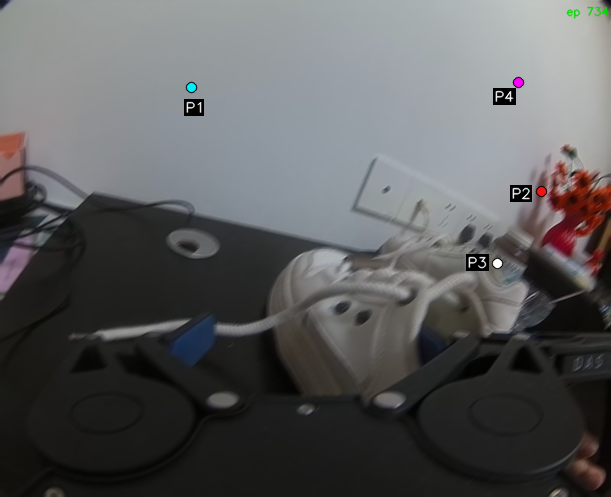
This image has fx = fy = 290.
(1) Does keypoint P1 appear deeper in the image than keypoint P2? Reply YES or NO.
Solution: NO
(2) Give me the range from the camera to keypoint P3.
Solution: 49.3 cm
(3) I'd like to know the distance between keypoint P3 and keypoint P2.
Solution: 40.0 cm
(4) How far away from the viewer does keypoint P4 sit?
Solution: 43.4 cm
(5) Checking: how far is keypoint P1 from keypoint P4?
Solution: 67.5 cm
